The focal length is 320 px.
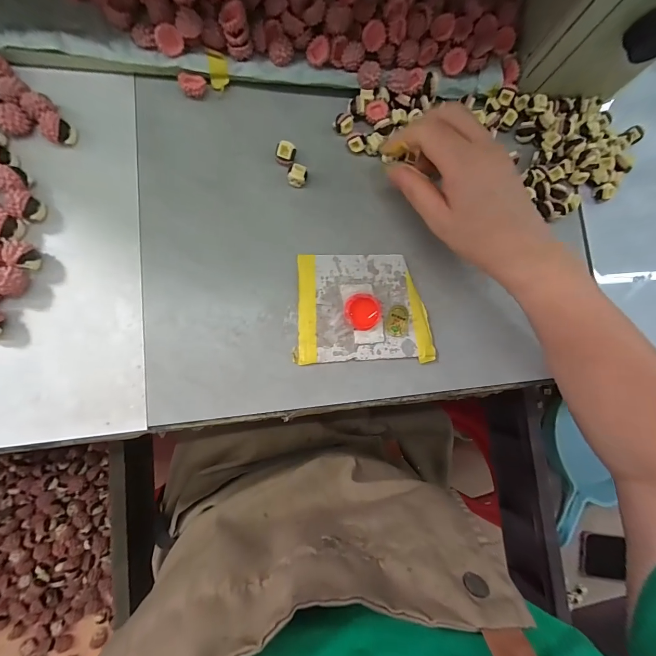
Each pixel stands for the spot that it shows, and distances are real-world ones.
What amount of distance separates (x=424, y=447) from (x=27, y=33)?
21.24 inches

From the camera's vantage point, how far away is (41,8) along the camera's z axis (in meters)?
0.251

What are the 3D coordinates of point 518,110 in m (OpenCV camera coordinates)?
(0.181, -0.207, 0.308)

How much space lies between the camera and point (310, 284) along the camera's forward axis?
0.876ft

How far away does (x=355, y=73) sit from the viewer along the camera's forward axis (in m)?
0.279

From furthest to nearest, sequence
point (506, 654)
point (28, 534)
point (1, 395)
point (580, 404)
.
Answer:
1. point (28, 534)
2. point (580, 404)
3. point (1, 395)
4. point (506, 654)

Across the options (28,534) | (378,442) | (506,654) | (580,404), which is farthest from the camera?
(28,534)

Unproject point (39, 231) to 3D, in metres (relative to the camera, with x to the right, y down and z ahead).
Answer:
(-0.215, -0.072, 0.242)

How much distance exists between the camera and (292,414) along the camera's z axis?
26.3 cm

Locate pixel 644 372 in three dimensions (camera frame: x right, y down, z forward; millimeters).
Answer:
(217, 30, 222)

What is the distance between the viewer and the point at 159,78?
0.871 feet

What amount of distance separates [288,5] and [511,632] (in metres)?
0.429

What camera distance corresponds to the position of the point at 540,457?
49.4 centimetres

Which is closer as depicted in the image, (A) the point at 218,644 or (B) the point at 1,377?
(A) the point at 218,644

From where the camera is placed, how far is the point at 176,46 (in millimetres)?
250

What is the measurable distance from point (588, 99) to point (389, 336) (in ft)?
1.004

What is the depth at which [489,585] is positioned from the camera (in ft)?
0.592

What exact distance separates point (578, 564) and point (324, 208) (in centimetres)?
78.1

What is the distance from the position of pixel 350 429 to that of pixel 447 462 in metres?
0.141

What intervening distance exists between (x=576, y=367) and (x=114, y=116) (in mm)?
422

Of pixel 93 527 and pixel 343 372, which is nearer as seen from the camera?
pixel 343 372

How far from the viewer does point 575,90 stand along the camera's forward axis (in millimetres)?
307
